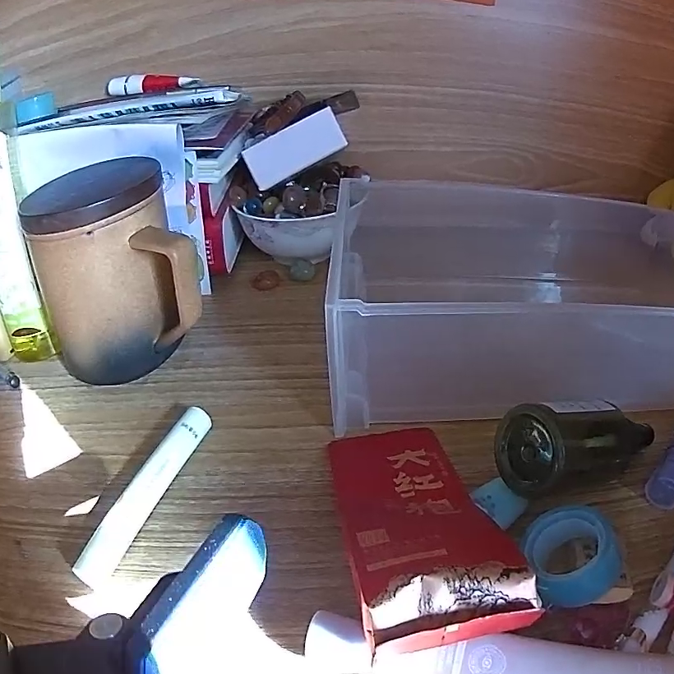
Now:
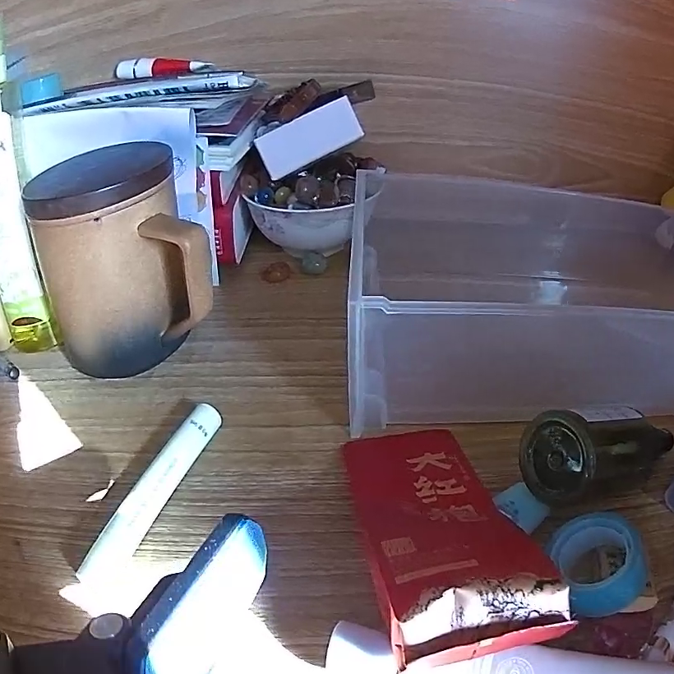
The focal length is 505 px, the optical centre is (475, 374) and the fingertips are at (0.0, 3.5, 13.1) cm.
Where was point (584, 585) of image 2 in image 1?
[557, 576]
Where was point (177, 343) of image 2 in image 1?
[170, 350]
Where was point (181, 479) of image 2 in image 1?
[172, 479]
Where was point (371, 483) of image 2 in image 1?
[353, 480]
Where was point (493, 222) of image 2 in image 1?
[476, 225]
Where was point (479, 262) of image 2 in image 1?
[465, 265]
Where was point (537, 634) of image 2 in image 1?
[505, 621]
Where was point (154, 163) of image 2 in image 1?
[142, 178]
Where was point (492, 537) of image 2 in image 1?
[467, 530]
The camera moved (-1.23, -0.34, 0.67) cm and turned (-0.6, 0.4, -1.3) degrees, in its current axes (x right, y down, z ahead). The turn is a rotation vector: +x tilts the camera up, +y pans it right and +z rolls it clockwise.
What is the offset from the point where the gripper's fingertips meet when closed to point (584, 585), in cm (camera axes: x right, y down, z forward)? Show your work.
In image 1: (557, 576)
Lens distortion: too large to triangulate
Depth by eye: about 17.1 cm
Right of the camera: about 4.0 cm
Down from the camera: about 7.7 cm
From the fingertips = (right, down, depth) - fingertips = (4.0, 7.7, 17.1) - (0.0, 3.5, 13.1) = (4.0, 4.2, 4.0) cm
Between the fingers? no
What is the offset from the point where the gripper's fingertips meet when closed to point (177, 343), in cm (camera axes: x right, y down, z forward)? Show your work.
In image 1: (170, 350)
Lens distortion: too large to triangulate
Depth by eye: about 25.6 cm
Right of the camera: about -17.2 cm
Down from the camera: about -1.8 cm
From the fingertips = (right, down, depth) - fingertips = (-17.2, -1.8, 25.6) - (0.0, 3.5, 13.1) = (-17.2, -5.3, 12.5) cm
Between the fingers? no
